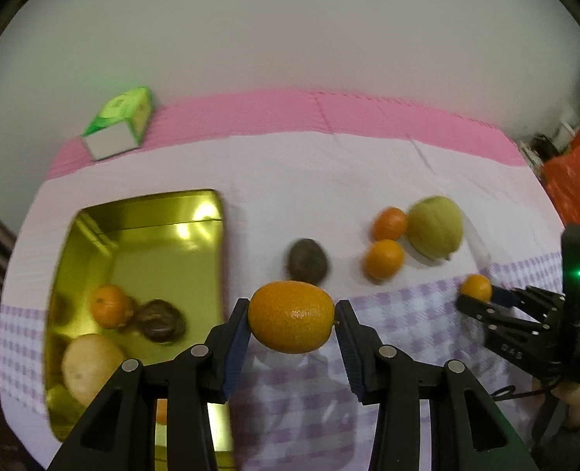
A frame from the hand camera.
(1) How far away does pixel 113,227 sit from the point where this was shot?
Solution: 0.215 m.
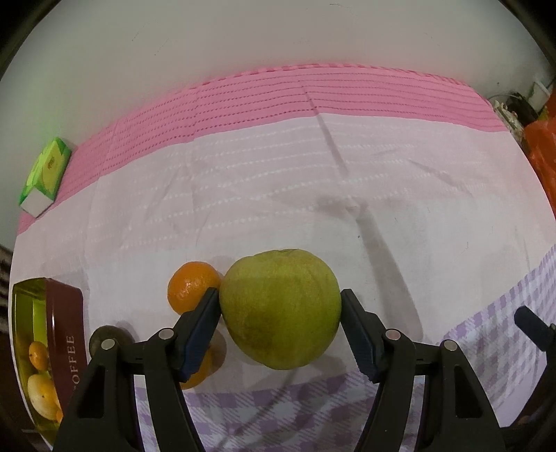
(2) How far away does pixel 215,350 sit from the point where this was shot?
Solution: 0.130 m.
